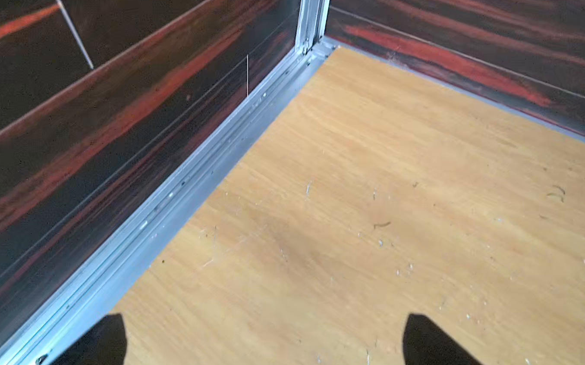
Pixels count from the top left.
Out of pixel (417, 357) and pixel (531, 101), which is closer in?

Pixel (417, 357).

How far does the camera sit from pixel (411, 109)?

477 millimetres.

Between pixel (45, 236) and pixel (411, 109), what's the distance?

509 millimetres.

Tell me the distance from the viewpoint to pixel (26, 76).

194 millimetres.

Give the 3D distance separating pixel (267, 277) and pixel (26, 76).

272 millimetres.

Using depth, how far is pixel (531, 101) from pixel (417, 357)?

529 millimetres.

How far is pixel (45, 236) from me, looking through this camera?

273 millimetres.

